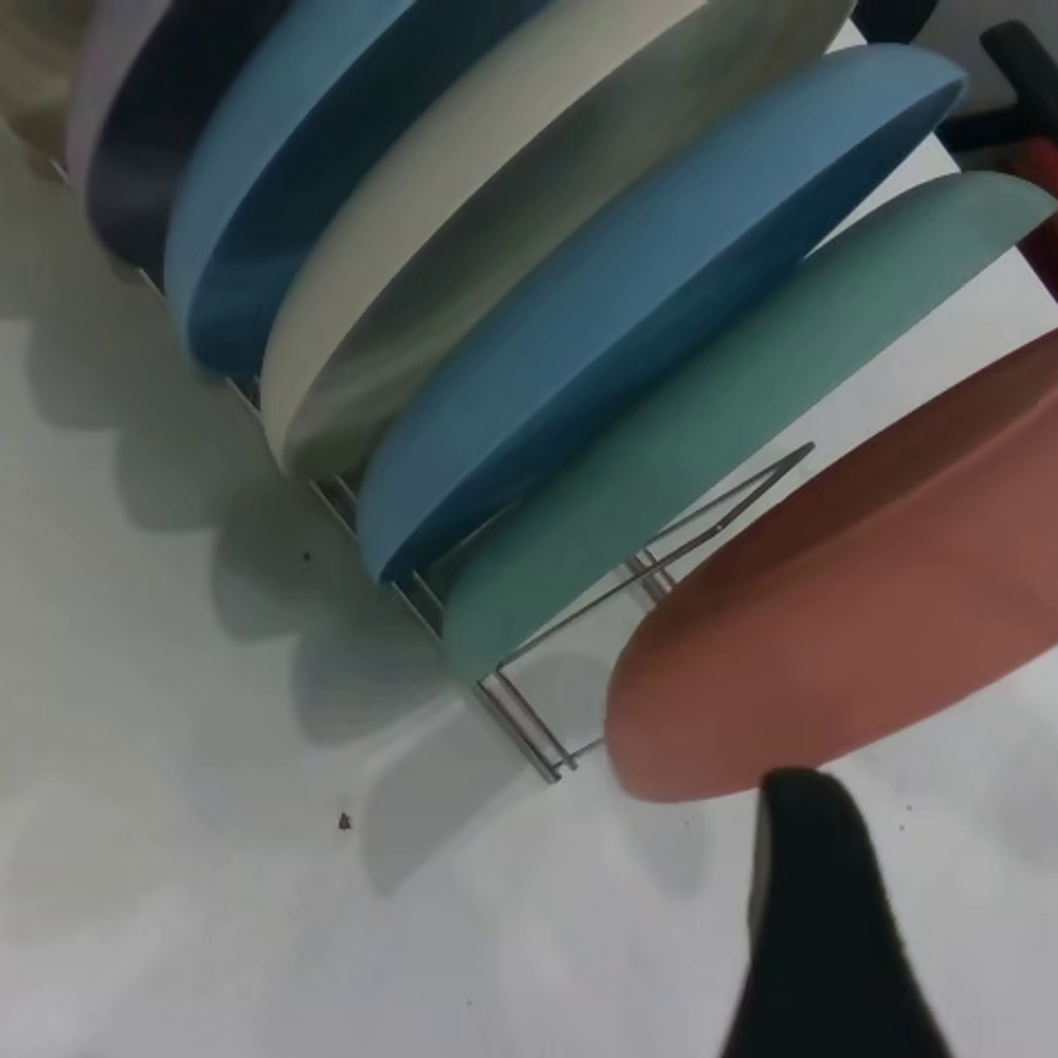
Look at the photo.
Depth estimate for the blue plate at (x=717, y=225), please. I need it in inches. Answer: 10.4 inches, roughly.
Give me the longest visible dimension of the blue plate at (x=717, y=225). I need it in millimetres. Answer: Best guess, 163 millimetres.
